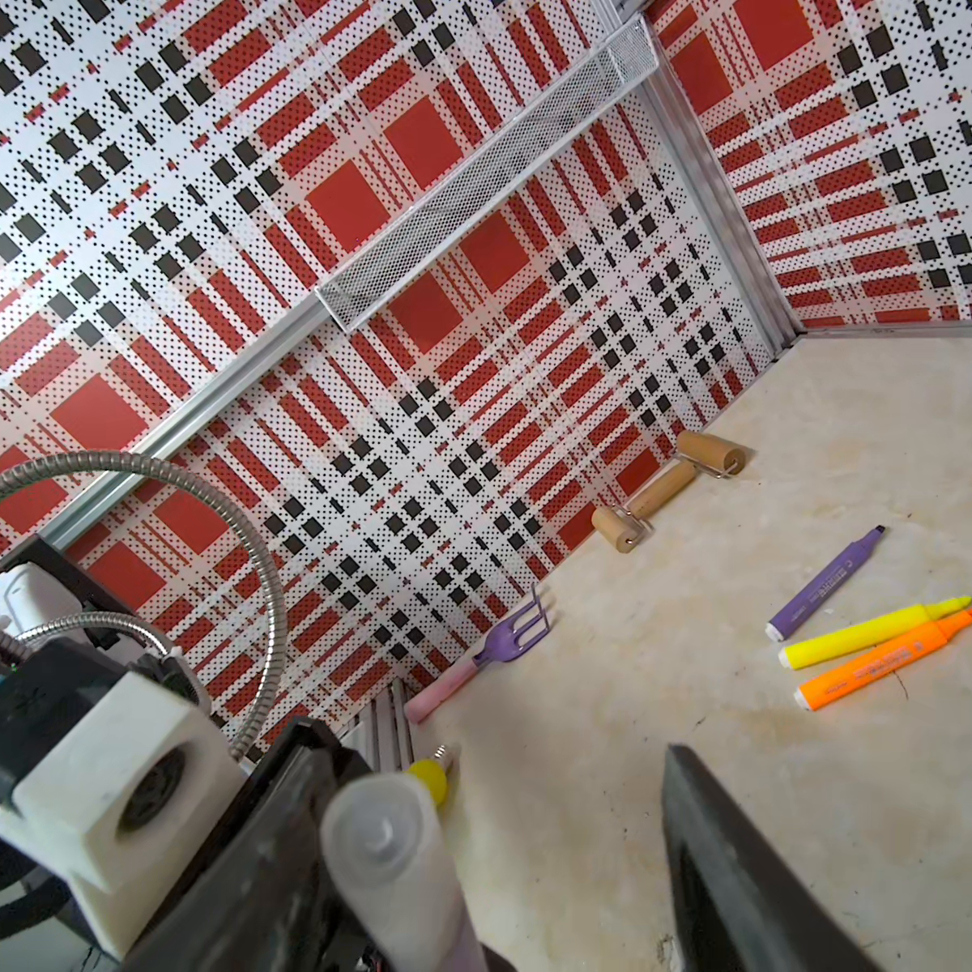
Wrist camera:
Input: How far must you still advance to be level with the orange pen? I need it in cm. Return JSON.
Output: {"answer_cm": 21.1}
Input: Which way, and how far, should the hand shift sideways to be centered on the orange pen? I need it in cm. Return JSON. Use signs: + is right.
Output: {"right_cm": 27.1}
